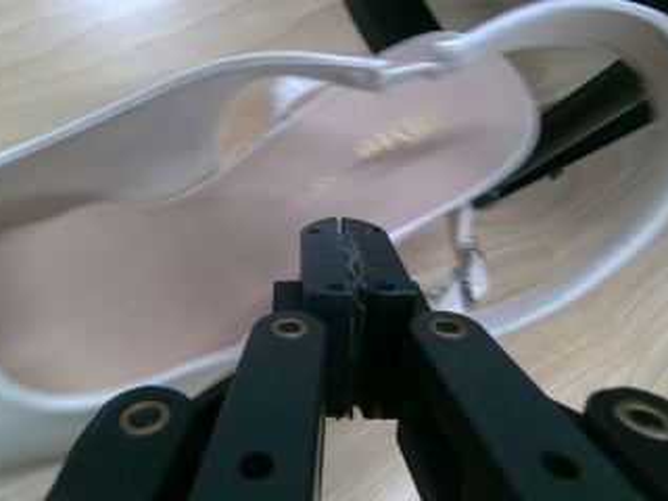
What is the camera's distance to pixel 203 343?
15.0 centimetres

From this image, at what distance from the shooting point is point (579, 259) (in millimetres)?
238

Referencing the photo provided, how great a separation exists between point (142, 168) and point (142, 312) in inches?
1.99

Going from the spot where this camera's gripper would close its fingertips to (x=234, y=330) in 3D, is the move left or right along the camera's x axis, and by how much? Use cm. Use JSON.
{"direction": "left", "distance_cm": 3.5}

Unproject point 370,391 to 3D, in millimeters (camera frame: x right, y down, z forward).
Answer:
(7, 27, 87)

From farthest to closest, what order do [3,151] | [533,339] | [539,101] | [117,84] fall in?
1. [539,101]
2. [533,339]
3. [117,84]
4. [3,151]

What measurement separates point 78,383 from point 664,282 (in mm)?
287

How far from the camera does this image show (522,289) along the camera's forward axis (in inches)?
8.48

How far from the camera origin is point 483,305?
203 millimetres

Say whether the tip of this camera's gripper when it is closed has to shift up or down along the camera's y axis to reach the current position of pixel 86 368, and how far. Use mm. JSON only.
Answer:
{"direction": "down", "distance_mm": 33}

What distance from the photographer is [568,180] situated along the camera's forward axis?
10.02 inches

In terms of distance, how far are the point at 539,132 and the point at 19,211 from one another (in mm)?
187

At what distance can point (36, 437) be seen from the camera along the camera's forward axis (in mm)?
104

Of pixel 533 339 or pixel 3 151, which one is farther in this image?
pixel 533 339

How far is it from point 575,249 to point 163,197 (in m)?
0.20

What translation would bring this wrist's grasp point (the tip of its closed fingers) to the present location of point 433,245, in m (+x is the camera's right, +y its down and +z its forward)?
(0.042, -0.004, 0.089)

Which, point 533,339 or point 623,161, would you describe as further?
point 623,161

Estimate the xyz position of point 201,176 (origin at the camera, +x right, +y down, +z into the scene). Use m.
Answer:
(-0.049, -0.027, 0.165)

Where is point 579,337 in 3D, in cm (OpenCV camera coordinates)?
(11.3, 4.0, 22.0)

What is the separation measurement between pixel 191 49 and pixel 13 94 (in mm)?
69

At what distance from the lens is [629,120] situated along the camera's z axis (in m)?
0.27

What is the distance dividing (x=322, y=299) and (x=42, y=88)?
0.457ft

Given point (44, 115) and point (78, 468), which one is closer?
point (78, 468)

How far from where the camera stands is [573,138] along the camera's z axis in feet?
0.58

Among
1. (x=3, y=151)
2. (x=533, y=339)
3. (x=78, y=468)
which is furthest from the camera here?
(x=533, y=339)

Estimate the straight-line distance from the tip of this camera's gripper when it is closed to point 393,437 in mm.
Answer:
87

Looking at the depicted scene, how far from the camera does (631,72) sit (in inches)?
5.62
